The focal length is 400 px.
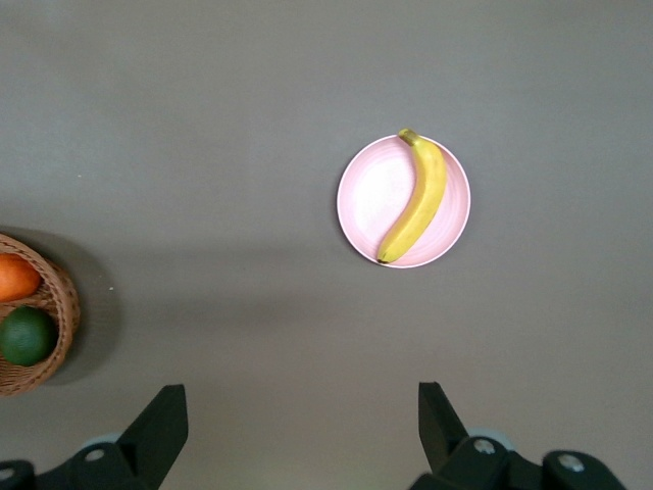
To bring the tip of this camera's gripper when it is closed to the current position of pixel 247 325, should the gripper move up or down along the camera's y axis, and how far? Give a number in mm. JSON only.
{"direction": "down", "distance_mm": 66}

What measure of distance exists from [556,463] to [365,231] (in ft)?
1.697

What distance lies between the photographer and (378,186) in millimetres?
600

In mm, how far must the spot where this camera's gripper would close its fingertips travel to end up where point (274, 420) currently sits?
547

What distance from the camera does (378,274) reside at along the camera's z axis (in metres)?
0.622

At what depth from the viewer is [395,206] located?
23.80 inches

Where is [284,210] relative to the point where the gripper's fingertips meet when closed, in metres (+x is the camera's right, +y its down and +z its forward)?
(-0.058, -0.115, 0.444)

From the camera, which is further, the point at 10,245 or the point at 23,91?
the point at 23,91

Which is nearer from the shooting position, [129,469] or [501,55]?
[129,469]

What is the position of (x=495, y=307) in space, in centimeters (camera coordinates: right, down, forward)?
(26.6, 9.8, 62.9)

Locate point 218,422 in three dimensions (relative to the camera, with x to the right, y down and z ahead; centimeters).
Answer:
(-18.3, 29.2, 65.4)

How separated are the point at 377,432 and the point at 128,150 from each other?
0.600 m

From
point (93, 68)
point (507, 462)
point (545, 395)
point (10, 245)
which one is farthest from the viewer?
point (545, 395)

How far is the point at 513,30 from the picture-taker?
0.573 meters

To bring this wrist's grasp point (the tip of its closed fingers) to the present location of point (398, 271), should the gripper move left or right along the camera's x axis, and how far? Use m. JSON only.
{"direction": "right", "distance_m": 0.120}

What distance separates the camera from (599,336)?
636 millimetres

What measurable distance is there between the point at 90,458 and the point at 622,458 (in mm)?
850

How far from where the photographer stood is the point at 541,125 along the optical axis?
59.1cm

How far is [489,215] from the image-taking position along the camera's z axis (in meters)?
0.610

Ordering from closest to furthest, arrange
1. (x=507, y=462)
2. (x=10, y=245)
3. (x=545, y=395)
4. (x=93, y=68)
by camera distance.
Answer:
(x=507, y=462) < (x=10, y=245) < (x=93, y=68) < (x=545, y=395)

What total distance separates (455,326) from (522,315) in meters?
0.109

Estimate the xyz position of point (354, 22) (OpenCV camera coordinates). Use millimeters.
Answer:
(37, -326, 572)

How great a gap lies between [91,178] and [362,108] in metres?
0.427

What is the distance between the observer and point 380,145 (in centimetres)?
58.9

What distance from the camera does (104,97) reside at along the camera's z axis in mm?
585

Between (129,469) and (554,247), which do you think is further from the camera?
(554,247)

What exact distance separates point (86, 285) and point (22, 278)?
0.279ft
